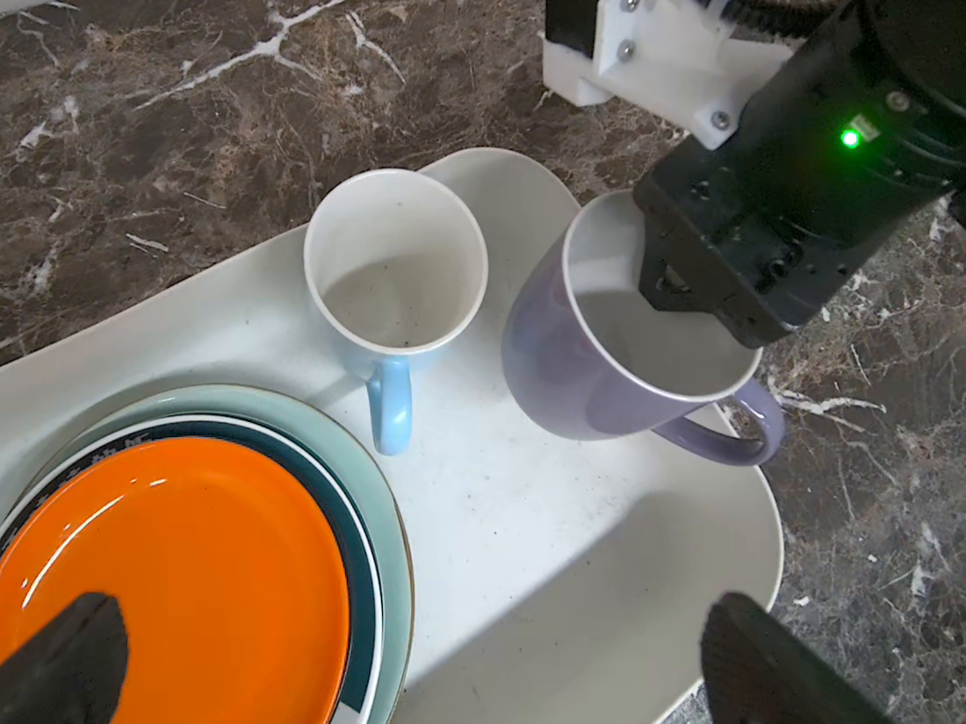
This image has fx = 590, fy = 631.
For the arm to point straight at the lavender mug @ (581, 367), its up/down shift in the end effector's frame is 1.8 inches down.
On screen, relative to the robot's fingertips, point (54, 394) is higher.
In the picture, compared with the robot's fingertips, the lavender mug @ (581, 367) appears higher.
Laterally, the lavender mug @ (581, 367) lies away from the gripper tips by 2.8 inches right.
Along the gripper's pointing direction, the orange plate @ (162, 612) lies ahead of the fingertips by 4.5 inches.
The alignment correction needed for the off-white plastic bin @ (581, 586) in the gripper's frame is 3.8 inches right and 7.7 inches down.
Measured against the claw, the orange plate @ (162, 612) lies left.
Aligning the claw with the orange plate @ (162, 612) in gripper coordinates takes 4.3 inches left and 5.8 inches down.
